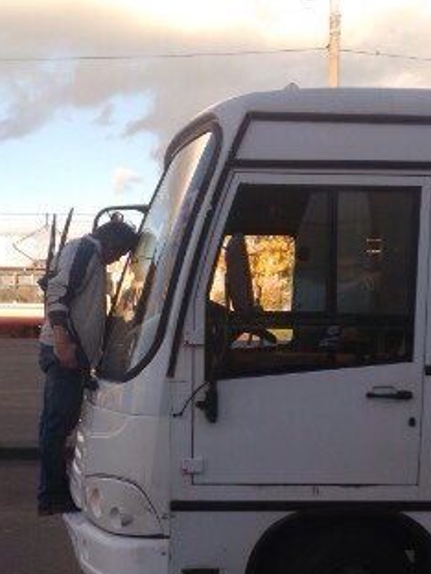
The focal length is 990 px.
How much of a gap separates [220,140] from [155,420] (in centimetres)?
122

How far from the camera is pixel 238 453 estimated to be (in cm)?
413

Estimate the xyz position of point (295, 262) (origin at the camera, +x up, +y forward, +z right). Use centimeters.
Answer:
(11, 430, 34)

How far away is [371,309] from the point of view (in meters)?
4.30

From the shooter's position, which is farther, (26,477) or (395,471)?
(26,477)

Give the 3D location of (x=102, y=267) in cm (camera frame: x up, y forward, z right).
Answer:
(10, 504, -58)

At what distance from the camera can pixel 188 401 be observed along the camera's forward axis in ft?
13.5

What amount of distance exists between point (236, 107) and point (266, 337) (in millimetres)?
994

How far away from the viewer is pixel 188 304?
163 inches

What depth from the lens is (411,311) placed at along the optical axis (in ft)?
14.1

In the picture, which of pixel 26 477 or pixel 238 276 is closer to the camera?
pixel 238 276

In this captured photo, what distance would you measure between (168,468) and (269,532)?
1.69ft

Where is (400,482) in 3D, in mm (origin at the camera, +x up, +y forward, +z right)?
(-833, 4223, 784)

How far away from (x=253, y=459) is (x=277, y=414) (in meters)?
0.21

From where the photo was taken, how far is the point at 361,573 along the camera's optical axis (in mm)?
4262

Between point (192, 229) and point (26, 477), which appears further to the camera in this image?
point (26, 477)

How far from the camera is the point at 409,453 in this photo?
4.23 m

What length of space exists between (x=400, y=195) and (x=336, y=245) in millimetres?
358

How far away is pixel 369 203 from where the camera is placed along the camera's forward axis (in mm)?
4345

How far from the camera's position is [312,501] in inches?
164

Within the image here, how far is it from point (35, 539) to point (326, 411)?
3.91m
